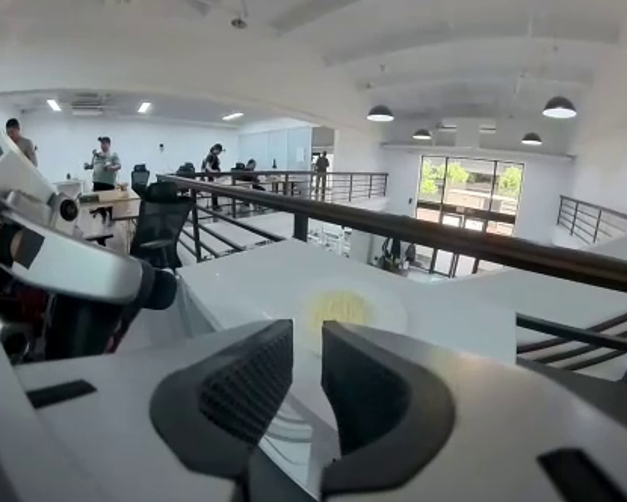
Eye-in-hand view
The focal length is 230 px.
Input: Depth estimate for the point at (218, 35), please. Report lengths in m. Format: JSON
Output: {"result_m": 2.54}
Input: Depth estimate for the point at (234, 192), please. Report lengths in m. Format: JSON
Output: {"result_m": 1.35}
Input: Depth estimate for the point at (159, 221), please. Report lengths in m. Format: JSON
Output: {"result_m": 1.60}
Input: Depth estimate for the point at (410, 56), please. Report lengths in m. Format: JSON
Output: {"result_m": 3.36}
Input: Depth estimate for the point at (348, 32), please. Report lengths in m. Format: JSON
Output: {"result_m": 3.00}
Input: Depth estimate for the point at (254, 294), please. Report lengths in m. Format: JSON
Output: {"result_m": 0.31}
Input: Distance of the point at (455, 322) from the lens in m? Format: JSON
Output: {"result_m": 0.26}
